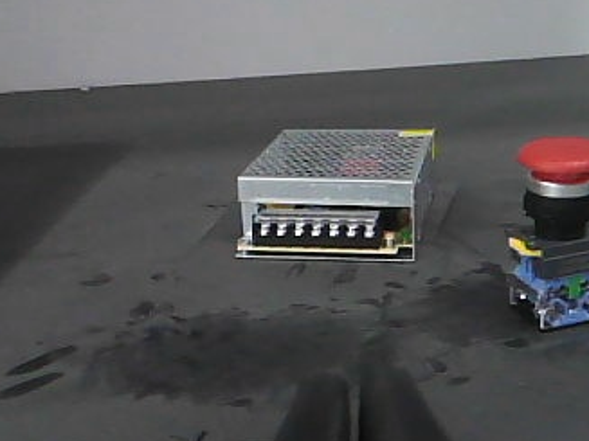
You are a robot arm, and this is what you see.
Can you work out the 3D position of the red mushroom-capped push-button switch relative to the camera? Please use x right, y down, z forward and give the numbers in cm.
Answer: (8.4, -2.0, 36.7)
